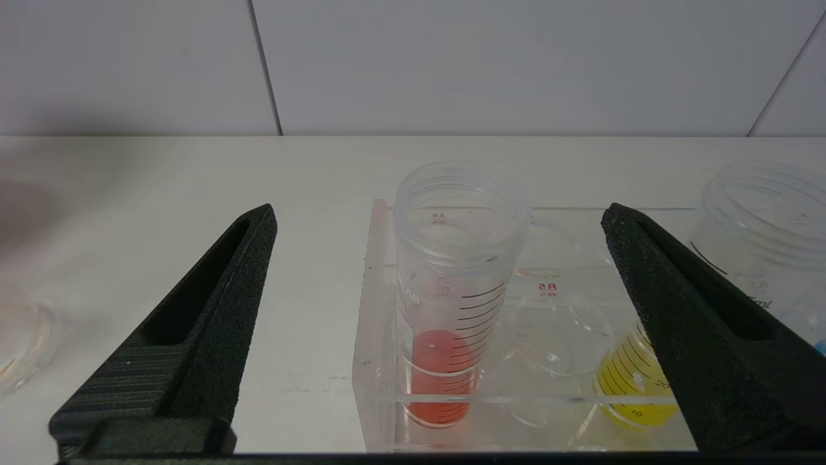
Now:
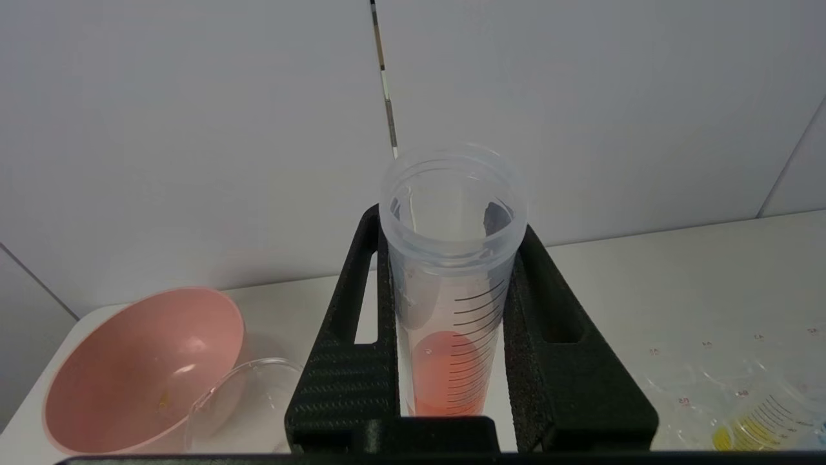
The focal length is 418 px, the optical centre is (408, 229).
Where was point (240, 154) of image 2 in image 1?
out of view
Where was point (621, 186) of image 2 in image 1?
[562, 49]
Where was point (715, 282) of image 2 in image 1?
[669, 196]
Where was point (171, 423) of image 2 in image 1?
out of view
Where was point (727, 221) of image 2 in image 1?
[702, 136]
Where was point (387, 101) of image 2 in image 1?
out of view
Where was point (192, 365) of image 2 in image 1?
out of view
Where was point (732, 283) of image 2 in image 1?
[691, 199]
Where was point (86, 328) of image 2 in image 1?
out of view
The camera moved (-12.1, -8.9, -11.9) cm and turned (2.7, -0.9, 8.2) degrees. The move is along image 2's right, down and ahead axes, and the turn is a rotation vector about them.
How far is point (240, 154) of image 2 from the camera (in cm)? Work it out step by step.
Same point in image 1: out of view, so can't triangulate
Depth ≈ 37.3 cm
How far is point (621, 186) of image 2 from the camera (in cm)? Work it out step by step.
Same point in image 1: (562, 49)
Lens distortion: small
Corrected for the turn = (562, 49) rotated by (-2.7, 0.9, -8.2) degrees = (541, 51)
Parallax in y = 51 - 186 = -135 px
Pixels from centre = 51 - 229 = -178 px
Depth = (focal length * move down - pixels from centre * move ahead) / parallax = (418 * (-8.9) - (-178) * (-11.9)) / (-135) = (-3720.2 - 2118.2) / (-135) = -5838.4 / (-135) = 43.2 cm
